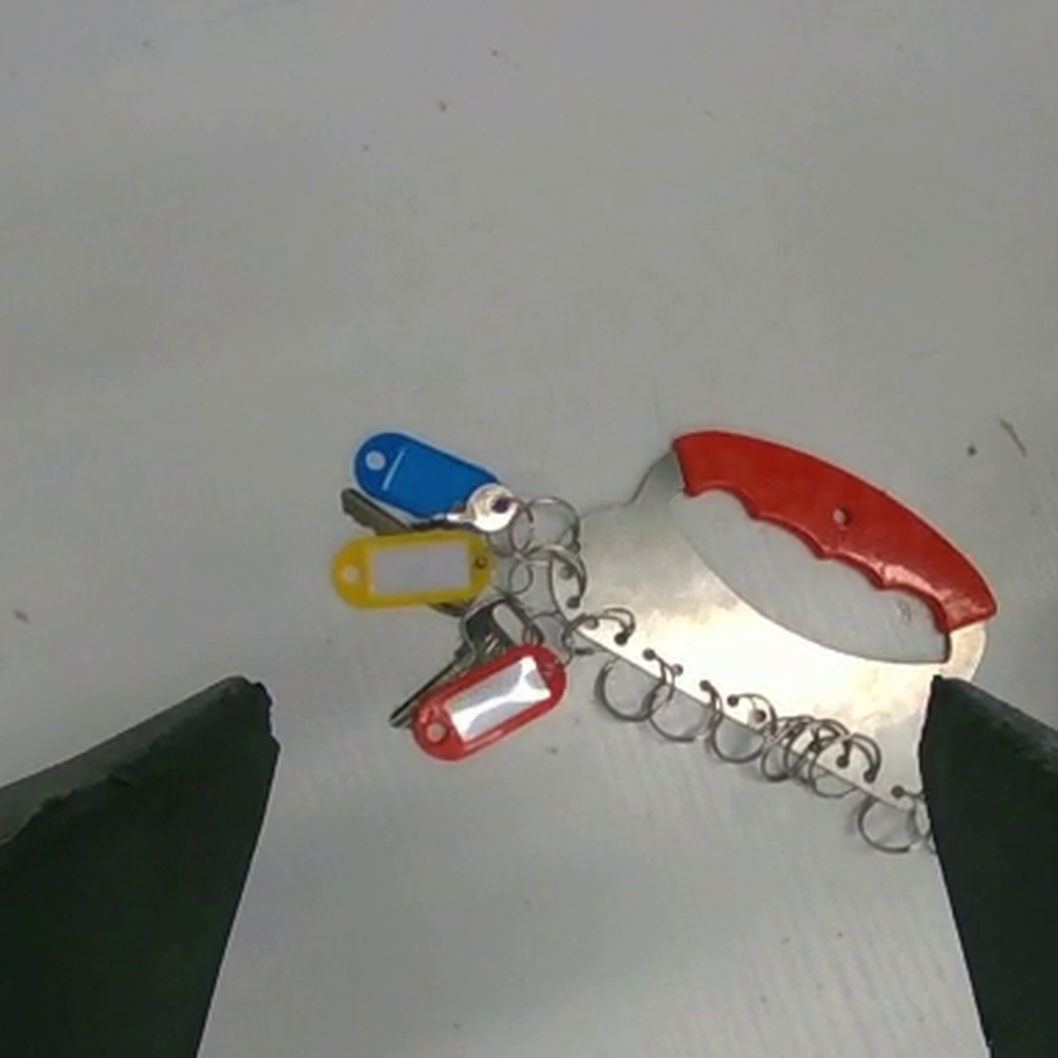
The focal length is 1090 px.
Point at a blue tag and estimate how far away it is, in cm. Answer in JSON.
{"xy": [420, 481], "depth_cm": 33.9}
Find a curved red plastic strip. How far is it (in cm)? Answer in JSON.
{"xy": [784, 484], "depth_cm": 35.2}
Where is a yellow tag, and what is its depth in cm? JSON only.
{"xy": [434, 565], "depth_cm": 33.6}
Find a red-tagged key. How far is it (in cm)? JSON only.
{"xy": [490, 703], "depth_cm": 33.2}
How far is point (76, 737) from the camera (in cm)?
31.6
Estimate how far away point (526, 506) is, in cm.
34.3
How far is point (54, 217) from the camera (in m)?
0.338
